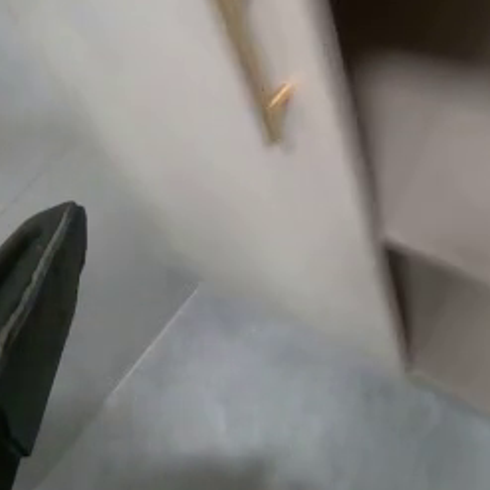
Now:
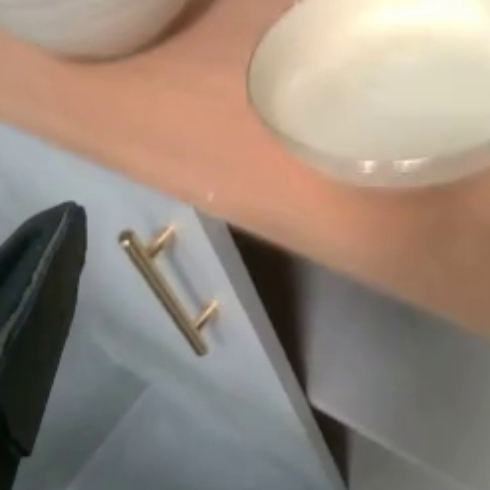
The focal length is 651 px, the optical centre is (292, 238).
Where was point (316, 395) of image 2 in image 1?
[390, 226]
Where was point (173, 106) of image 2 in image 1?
out of view
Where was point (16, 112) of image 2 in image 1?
out of view
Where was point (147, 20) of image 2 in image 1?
out of view
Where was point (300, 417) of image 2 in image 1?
[375, 244]
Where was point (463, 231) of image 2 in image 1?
out of view
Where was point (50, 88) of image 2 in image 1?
out of view
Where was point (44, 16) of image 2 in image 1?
out of view
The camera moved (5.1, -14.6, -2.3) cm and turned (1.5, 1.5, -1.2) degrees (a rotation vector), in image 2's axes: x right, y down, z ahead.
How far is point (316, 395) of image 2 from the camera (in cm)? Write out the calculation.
In image 1: (390, 226)
Lens distortion: small
Corrected for the turn = (390, 226) rotated by (-1.5, -1.5, 1.2) degrees = (373, 245)
Shift in y = 245 − 395 = -150 px
Pixels from centre = 245 − 238 = 7 px
Depth = (focal length × move down − pixels from centre × move ahead) ÷ shift = (651 × (-14.6) − 7 × (-2.3)) ÷ (-150) = (-9504.6 − (-16.1)) ÷ (-150) = -9488.5 ÷ (-150) = 63.3 cm
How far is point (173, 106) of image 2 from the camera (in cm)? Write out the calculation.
In image 1: out of view, so can't triangulate
Depth by eye ≈ 35.4 cm
